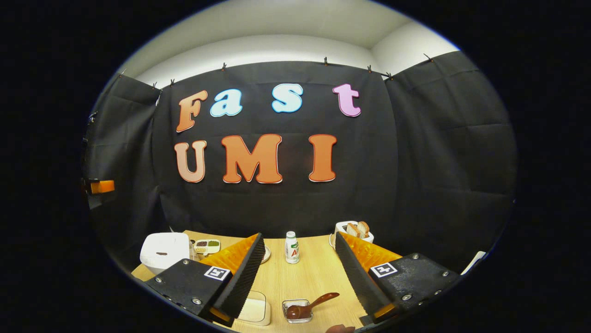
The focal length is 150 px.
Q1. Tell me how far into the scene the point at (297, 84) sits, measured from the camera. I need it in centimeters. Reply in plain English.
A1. The point at (297, 84) has a depth from the camera of 79.1 centimetres.

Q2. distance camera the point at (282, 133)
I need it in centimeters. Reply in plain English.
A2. Measured from the camera, the point at (282, 133) is 80.2 centimetres away.

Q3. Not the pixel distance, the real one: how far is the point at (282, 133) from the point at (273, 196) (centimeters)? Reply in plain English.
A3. The segment joining the point at (282, 133) and the point at (273, 196) has a length of 40.6 centimetres.

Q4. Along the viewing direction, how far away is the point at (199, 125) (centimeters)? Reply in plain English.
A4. In this image, the depth of the point at (199, 125) is roughly 78.0 centimetres.

